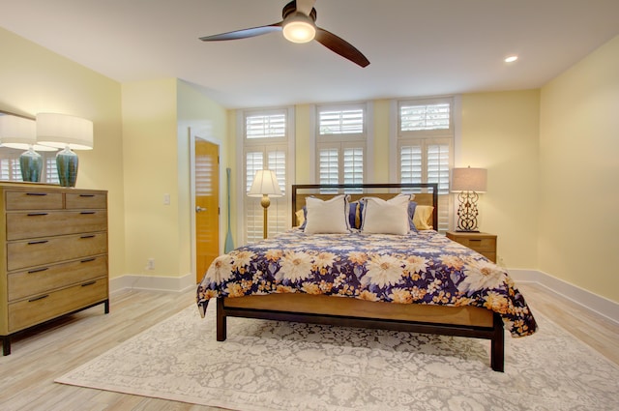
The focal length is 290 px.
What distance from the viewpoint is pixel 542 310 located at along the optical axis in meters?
2.90

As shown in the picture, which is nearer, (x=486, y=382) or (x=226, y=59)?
(x=486, y=382)

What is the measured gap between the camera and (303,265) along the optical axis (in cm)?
211

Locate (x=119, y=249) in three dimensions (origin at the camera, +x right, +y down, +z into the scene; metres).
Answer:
(-2.36, 0.54, 3.58)

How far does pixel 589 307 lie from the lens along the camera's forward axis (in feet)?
9.48

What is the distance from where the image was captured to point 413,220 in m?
3.62

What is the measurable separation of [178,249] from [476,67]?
4.01 metres

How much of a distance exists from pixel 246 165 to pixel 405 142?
2485 millimetres

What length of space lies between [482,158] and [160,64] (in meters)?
4.17

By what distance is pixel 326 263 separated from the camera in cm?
208

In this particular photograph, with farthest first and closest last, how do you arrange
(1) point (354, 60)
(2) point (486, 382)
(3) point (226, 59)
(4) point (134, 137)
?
(4) point (134, 137) → (3) point (226, 59) → (1) point (354, 60) → (2) point (486, 382)

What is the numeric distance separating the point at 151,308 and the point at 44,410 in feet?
4.96

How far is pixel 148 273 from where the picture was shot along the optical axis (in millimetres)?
3613

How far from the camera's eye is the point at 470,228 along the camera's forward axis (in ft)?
13.0

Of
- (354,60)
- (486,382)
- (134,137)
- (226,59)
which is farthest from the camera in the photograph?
(134,137)

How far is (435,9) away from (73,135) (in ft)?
10.5

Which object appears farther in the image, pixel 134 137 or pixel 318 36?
pixel 134 137

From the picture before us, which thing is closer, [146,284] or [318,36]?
[318,36]

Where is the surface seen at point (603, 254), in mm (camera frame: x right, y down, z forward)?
(2837, 477, 2779)

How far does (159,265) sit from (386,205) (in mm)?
2870

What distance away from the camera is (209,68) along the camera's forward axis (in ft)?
10.5

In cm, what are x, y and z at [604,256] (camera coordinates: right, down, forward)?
(283, 49, 276)

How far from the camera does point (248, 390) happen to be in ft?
5.56
